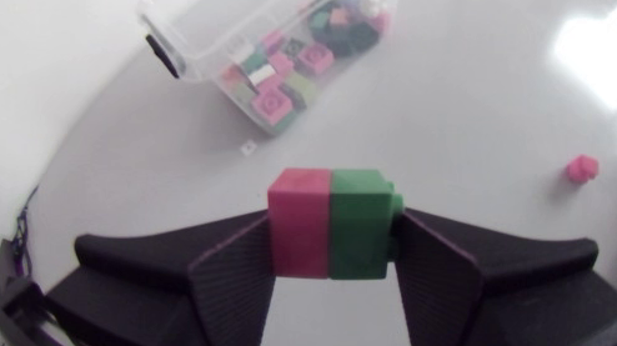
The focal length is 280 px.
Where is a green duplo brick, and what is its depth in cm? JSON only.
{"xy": [365, 200], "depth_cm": 8.5}
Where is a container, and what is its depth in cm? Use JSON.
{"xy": [270, 13], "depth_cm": 18.1}
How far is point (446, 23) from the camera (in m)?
0.384
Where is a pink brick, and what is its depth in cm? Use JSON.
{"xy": [299, 195], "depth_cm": 8.5}
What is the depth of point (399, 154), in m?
0.305
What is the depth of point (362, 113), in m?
0.334
